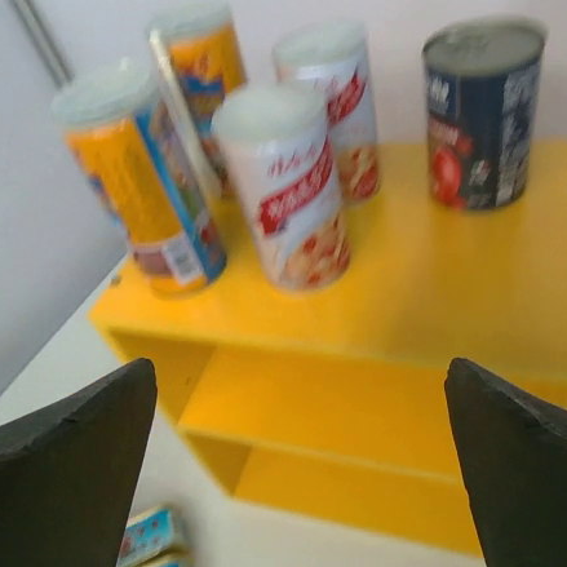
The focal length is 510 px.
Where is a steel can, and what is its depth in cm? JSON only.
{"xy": [481, 63], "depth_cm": 29.6}
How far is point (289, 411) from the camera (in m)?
0.468
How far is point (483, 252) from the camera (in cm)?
33.7
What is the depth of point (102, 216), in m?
1.046
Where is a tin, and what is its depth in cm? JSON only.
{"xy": [271, 128], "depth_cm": 26.3}
